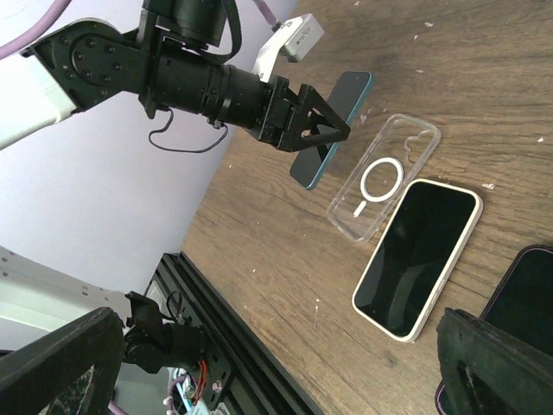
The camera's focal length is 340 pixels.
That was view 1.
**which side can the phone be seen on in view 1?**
Right.

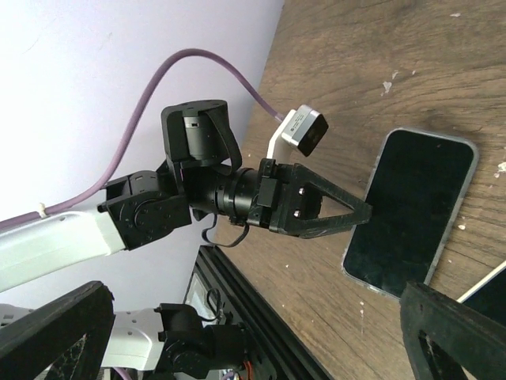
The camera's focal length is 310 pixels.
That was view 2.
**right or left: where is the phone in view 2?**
Right.

